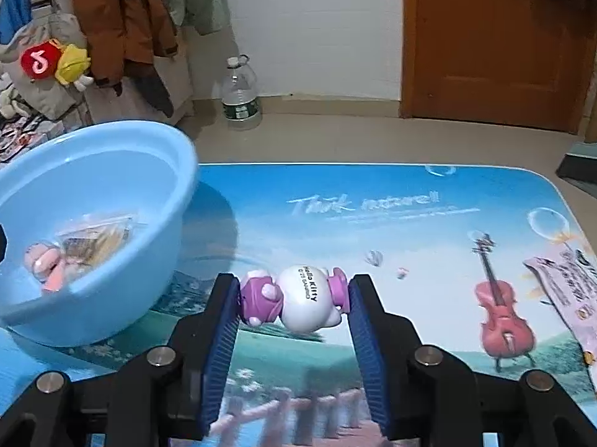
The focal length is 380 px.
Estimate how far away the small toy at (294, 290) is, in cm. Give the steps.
Real size: about 2.1 cm
Edges: (294, 266), (294, 332)
Size in pixels = 332 - 266 = 66 px
Depth = focal length * real size / size in pixels = 380 * 2.1 / 66 = 12.1 cm
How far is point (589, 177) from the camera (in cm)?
113.3
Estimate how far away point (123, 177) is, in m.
0.374
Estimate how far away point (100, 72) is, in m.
1.007
